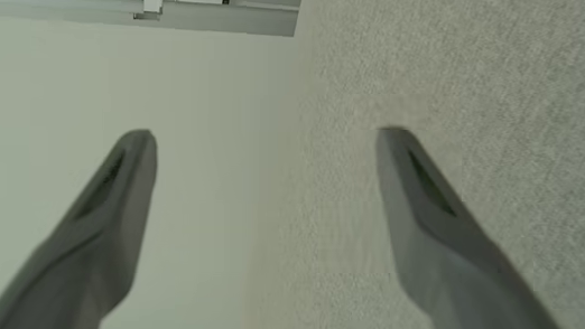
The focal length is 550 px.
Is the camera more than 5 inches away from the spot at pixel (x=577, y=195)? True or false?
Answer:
true
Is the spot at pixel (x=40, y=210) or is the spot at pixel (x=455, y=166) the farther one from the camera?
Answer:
spot at pixel (x=40, y=210)
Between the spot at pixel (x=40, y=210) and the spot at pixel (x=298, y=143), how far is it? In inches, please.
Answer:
26
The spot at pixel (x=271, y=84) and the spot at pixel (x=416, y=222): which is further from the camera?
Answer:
spot at pixel (x=271, y=84)
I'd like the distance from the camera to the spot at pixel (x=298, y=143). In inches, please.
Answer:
16
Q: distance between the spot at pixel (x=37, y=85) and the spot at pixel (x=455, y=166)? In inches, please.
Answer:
28
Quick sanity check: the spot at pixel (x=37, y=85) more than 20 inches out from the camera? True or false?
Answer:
true
